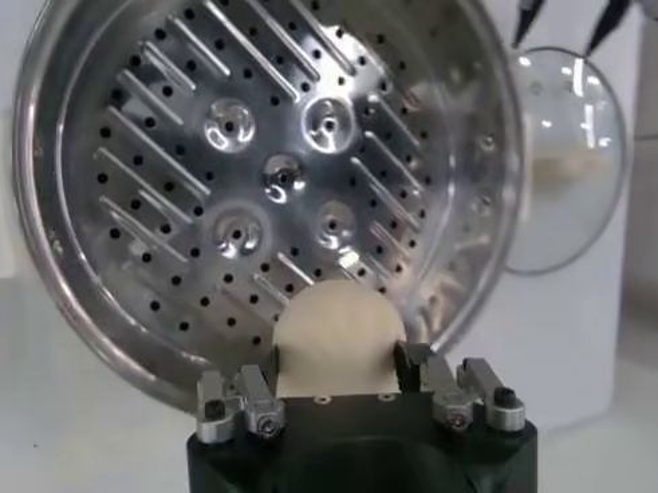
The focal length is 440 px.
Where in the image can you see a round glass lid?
(566,160)

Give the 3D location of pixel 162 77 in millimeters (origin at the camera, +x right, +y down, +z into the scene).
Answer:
(-105, -107, 276)

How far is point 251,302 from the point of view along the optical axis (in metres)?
0.321

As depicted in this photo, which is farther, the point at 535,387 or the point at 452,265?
the point at 535,387

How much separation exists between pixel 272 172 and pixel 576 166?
1.355 ft

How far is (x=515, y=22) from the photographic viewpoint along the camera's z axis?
1.760 feet

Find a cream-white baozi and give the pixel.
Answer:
(337, 342)

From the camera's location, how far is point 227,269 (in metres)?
0.309

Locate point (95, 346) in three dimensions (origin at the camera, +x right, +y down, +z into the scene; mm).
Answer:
(-123, 52, 226)

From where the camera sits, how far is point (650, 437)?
0.617 m

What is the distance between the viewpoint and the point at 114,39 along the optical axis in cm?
25.9

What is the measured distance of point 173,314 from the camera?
0.985 feet

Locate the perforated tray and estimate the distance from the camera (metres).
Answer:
(272,174), 0.310 metres

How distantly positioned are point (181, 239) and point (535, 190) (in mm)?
452

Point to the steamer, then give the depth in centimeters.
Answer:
[58, 267], 21.7 centimeters

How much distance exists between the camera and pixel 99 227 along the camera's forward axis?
0.276 m

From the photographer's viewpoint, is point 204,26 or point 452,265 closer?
point 204,26

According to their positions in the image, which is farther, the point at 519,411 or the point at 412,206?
the point at 412,206

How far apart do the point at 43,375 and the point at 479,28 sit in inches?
18.61

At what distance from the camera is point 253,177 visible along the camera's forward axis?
0.306 m

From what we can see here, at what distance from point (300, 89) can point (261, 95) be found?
0.093 feet
